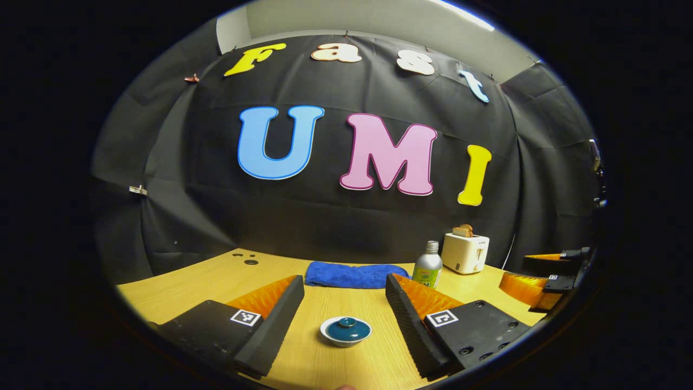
the surface at (425, 118) camera depth:
0.588 m.
the surface at (203, 169) distance from lens:
0.511 m.
the surface at (414, 217) depth (from camera):
0.626 m.
camera range to the surface at (272, 214):
0.589 m.
the surface at (397, 251) observed depth:
0.639 m.
